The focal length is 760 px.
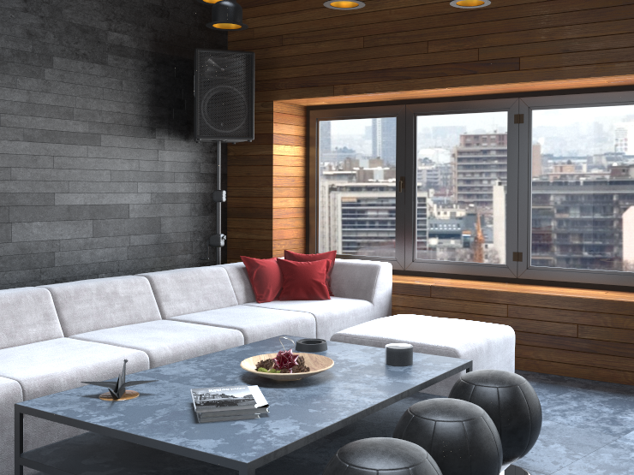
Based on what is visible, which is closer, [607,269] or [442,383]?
[442,383]

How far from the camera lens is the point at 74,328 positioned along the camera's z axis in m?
4.20

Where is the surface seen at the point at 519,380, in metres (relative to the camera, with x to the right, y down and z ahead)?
(0.84, 0.59, 3.12)

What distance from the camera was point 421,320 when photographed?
4448 mm

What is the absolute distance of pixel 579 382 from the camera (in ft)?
15.8

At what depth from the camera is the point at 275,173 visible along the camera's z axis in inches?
250

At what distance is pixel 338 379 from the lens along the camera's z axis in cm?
321

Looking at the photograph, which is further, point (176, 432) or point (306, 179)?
point (306, 179)

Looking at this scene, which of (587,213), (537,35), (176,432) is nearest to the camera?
(176,432)

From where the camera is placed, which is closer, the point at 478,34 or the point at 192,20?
the point at 478,34

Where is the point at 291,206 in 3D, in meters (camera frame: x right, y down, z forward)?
(-0.21, -0.27, 6.54)

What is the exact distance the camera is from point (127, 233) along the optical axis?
5753 millimetres

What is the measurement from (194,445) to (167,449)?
0.31 ft

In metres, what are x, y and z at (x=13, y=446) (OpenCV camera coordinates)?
(-1.22, 0.84, 3.19)

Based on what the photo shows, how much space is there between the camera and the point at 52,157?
17.1 feet

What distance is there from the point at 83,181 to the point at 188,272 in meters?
1.08

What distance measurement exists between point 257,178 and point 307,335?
6.60 ft

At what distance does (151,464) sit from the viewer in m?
2.80

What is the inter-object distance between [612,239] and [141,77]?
3.65 metres

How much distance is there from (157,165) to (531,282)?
2984 mm

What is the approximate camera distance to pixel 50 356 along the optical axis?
366 cm

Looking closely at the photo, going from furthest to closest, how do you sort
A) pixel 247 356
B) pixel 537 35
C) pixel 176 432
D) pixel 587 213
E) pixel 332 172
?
pixel 332 172
pixel 587 213
pixel 537 35
pixel 247 356
pixel 176 432

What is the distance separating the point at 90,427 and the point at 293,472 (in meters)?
0.71
